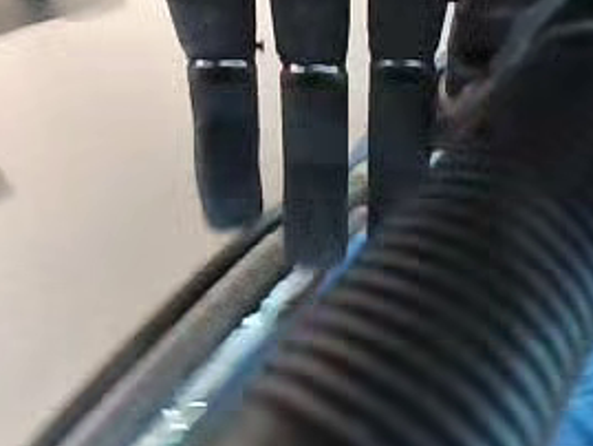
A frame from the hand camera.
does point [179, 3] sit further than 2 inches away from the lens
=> Yes
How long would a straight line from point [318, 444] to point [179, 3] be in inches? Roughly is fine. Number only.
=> 3
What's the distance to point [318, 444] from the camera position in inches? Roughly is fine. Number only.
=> 2
